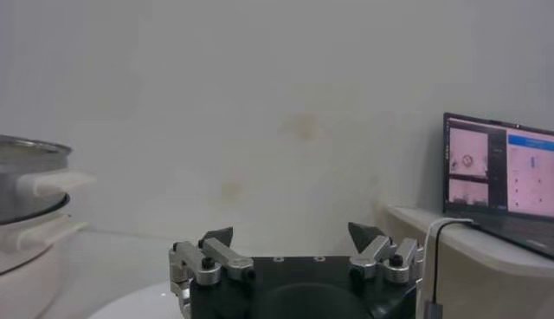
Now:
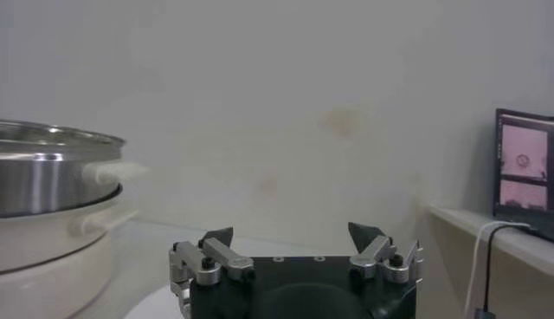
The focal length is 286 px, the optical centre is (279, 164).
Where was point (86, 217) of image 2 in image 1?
[23, 232]
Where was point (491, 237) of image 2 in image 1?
[438, 233]
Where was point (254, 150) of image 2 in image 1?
[216, 155]
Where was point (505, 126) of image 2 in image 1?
[451, 129]
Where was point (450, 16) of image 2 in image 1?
[401, 26]
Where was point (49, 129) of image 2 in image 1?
out of view
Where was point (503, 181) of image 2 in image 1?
[451, 180]
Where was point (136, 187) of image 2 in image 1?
[90, 196]
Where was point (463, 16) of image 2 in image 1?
[412, 26]
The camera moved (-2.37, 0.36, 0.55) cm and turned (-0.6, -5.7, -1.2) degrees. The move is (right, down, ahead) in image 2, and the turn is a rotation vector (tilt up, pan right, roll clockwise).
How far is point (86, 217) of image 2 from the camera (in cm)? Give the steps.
Match in image 1: (23, 232)
Lens distortion: small
Without the rotation = (23, 232) rotated by (0.6, 5.7, 1.2) degrees = (69, 219)
Shift in x = 69 - 86 = -17 px
Pixels from centre = 69 - 279 = -210 px
Depth = (focal length × move right - pixels from centre × move ahead) / shift = (286 × (-2.37) - (-210) × 0.55) / (-17) = (-677.82 - (-115.5)) / (-17) = -562.32 / (-17) = 33.1 cm
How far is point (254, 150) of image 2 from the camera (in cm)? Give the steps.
Match in image 1: (216, 155)
Lens distortion: small
Without the rotation = (216, 155) rotated by (0.6, 5.7, 1.2) degrees = (245, 151)
Shift in x = 245 - 254 = -9 px, too small to triangulate
Depth ≈ 70.3 cm
